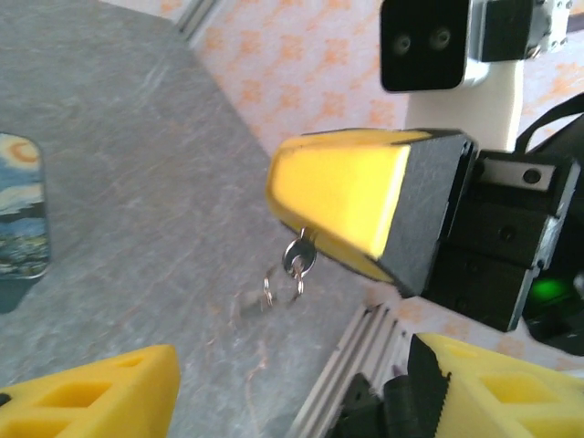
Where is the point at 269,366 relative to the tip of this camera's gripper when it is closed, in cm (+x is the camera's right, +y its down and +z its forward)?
(-2.4, 15.1, 36.1)

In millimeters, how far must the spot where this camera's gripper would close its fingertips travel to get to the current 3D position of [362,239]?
37

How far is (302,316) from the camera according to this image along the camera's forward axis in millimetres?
549

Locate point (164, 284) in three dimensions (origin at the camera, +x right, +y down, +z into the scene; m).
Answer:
(-0.140, 0.073, 0.409)

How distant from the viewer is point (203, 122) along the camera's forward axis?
24.97 inches

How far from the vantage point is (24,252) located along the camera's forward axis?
25.3cm

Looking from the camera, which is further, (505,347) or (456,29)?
(505,347)

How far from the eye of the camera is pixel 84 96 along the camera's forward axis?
0.471m

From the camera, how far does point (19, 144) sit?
0.957 ft

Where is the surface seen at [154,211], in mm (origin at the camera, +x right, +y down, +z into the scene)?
(-169, -11, 455)

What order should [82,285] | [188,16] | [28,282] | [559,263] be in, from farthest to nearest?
[188,16]
[82,285]
[28,282]
[559,263]

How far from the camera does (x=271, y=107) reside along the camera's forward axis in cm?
75.8

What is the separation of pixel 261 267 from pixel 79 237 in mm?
253

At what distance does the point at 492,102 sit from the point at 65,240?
0.376 m

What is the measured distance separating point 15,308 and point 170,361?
287 mm

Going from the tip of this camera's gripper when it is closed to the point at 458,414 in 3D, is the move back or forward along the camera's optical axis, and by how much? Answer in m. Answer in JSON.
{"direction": "back", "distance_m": 0.026}

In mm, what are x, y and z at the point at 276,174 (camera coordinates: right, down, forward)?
(-3, -13, 105)

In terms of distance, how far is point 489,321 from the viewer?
0.127 meters

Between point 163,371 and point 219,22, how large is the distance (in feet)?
2.701

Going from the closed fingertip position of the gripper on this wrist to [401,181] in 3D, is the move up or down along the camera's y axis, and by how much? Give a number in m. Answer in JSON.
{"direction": "up", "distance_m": 0.046}

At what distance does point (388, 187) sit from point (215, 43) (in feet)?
2.606

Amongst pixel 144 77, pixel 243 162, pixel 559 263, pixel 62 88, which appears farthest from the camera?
pixel 243 162

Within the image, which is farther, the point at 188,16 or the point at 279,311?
the point at 188,16

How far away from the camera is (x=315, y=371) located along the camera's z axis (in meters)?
0.507

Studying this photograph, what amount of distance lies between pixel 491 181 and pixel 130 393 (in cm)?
14.2

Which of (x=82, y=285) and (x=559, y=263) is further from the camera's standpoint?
(x=82, y=285)

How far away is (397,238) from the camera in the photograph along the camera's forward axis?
0.363 ft
